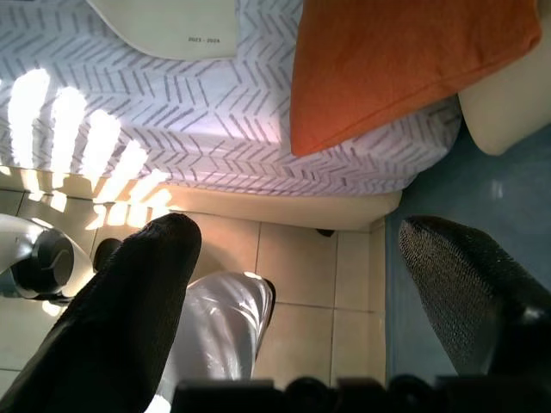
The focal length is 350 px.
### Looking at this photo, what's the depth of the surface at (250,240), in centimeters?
approximately 84cm

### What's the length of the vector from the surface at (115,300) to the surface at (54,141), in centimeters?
approximately 49cm

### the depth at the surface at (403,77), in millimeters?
approximately 267mm

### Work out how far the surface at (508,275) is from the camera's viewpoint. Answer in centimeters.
approximately 7cm

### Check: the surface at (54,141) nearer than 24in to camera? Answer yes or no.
yes

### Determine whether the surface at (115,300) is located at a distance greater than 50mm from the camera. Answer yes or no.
yes

